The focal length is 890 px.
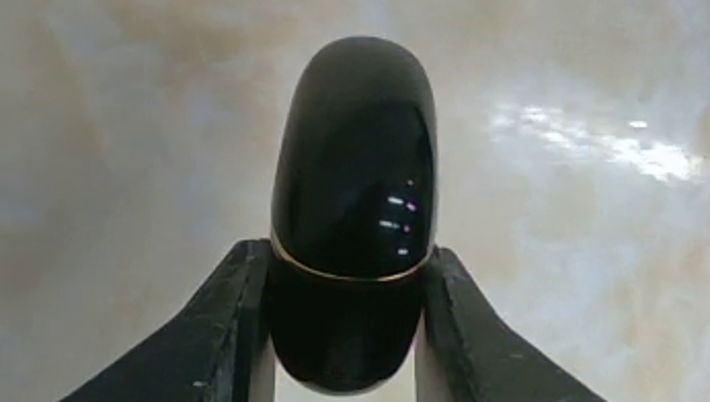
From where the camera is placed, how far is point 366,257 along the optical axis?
0.11m

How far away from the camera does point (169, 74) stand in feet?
0.59

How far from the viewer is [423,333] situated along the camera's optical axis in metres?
0.13

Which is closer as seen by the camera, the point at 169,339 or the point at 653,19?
the point at 169,339

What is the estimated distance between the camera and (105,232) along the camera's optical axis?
0.17 meters

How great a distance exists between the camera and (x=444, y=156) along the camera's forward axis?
219 millimetres

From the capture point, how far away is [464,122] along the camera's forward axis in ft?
0.73

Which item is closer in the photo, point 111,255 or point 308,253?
point 308,253

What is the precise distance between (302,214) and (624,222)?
16.2cm

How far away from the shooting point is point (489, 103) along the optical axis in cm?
22.6

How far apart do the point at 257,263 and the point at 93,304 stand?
0.184ft

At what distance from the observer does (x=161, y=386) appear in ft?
0.28

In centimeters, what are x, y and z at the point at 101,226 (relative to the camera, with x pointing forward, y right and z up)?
(17.3, -5.0, -0.5)

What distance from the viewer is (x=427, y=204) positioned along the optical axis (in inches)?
4.72

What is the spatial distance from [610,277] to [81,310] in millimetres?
148

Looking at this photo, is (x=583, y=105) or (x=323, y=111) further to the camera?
(x=583, y=105)

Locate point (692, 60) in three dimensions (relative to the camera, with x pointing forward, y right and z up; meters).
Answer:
(0.270, 0.103, 0.043)

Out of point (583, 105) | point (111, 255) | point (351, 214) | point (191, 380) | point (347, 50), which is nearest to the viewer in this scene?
point (191, 380)

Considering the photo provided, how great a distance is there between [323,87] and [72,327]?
77mm

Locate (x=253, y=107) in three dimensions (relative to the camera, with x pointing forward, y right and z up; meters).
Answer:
(0.190, -0.022, 0.020)

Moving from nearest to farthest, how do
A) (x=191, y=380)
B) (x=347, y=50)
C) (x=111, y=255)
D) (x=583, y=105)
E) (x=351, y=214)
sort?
(x=191, y=380)
(x=351, y=214)
(x=347, y=50)
(x=111, y=255)
(x=583, y=105)

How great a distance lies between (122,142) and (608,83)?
5.58 inches

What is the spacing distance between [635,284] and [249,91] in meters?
0.13
